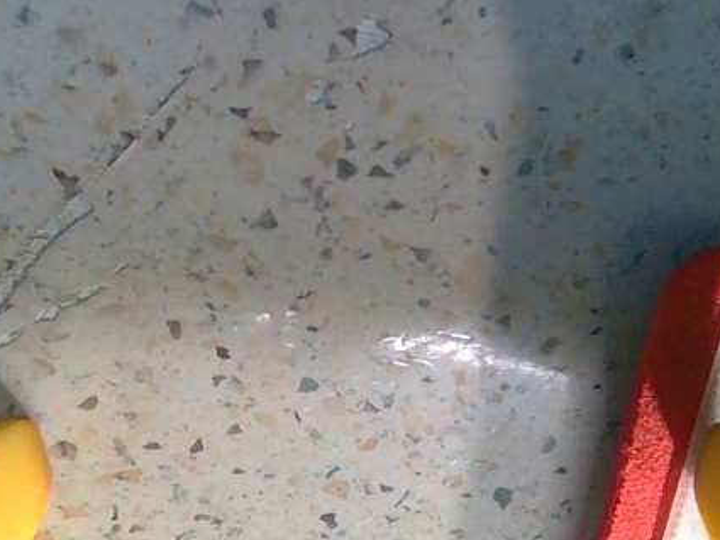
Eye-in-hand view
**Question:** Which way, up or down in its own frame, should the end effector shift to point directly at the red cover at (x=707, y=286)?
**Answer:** up

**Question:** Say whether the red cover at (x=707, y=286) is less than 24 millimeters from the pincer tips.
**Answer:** no

